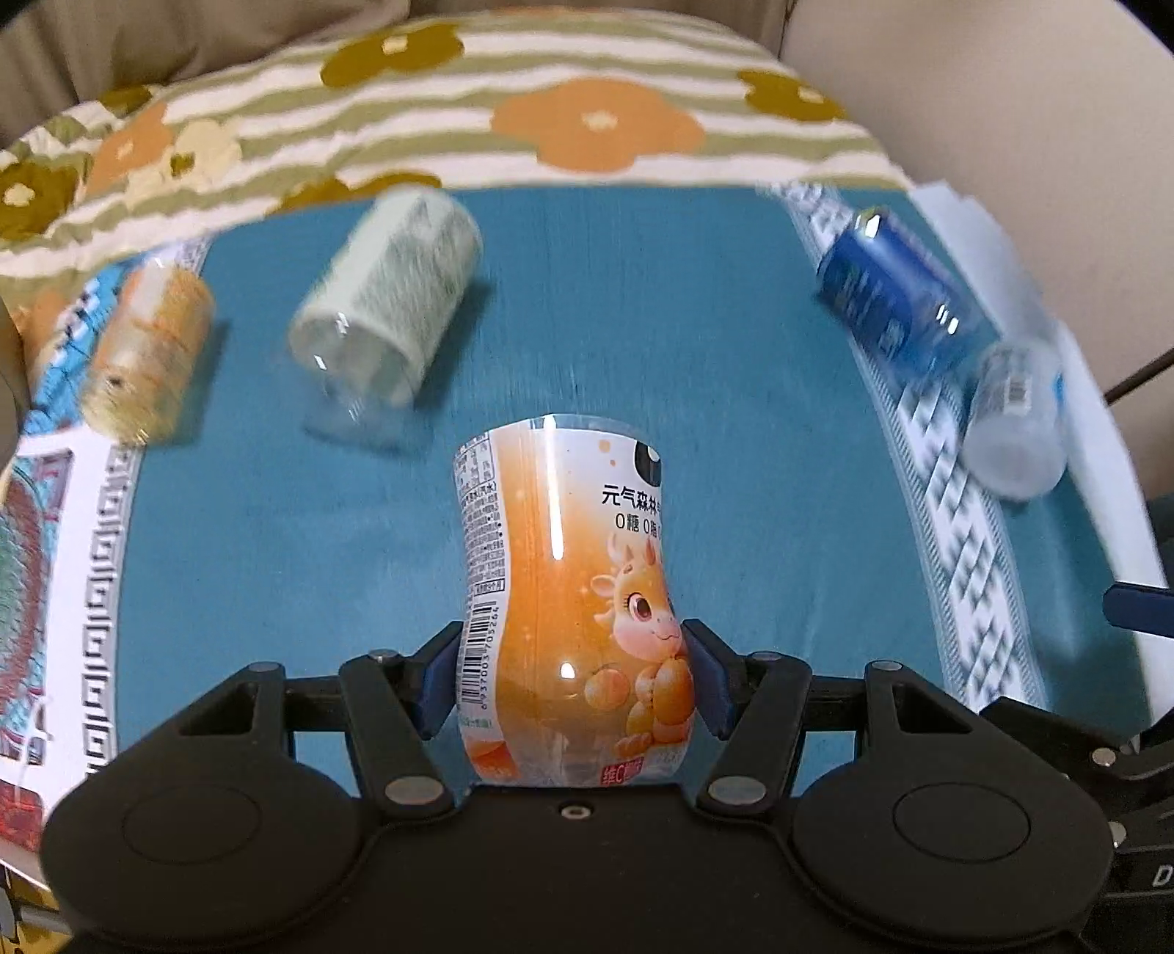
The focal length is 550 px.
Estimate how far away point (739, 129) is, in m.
0.632
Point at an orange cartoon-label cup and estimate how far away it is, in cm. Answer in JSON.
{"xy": [569, 588], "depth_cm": 11.5}
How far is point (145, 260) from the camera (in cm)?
27.1
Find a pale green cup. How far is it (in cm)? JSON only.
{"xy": [389, 301], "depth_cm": 19.2}
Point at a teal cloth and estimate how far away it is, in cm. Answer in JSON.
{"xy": [661, 309], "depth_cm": 26.8}
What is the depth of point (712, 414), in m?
0.248
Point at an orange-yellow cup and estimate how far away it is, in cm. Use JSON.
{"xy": [147, 346], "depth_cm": 18.9}
